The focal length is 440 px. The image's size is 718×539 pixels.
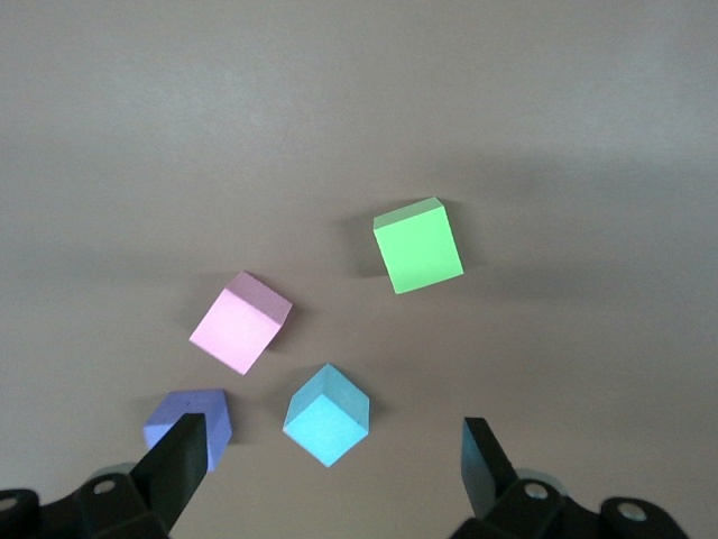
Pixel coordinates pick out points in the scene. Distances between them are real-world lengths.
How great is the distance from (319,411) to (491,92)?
0.329 meters

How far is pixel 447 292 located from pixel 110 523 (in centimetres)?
37.2

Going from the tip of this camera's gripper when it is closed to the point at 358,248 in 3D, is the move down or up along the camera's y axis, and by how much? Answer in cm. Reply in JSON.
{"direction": "up", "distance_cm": 8.7}

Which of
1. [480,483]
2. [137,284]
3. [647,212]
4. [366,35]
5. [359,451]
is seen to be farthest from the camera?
[359,451]

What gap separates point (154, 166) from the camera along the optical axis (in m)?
0.405

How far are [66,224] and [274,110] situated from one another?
0.236m

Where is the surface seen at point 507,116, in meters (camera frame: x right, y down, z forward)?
(0.128, -0.140, 0.383)

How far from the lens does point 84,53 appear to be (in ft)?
1.237

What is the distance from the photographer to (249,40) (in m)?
0.370

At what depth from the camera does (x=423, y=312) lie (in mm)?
441

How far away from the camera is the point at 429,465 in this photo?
496 millimetres

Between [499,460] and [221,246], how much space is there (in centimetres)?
36.2

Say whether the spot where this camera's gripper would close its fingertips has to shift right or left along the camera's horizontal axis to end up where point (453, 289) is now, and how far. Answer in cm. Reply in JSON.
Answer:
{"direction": "right", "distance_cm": 10.1}

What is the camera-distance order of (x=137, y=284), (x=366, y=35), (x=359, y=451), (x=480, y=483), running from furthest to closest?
(x=359, y=451)
(x=137, y=284)
(x=366, y=35)
(x=480, y=483)

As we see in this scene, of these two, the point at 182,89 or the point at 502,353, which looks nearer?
the point at 182,89

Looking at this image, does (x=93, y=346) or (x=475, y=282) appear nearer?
(x=475, y=282)

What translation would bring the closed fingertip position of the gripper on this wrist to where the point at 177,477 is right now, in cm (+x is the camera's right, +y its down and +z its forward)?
(-4.4, -0.2, -3.7)

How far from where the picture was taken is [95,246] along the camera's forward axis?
42.9 centimetres

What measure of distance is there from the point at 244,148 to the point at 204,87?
61 mm

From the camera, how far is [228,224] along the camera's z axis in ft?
1.376

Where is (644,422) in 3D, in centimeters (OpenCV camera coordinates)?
(30.8, 16.2, 47.1)

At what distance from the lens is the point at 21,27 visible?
0.372 m

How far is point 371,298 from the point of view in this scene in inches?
17.24

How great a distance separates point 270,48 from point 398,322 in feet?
0.917

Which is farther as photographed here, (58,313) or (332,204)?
(58,313)

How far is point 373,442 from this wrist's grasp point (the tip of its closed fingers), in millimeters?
350

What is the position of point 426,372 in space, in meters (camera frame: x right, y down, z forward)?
(0.068, 0.104, 0.461)
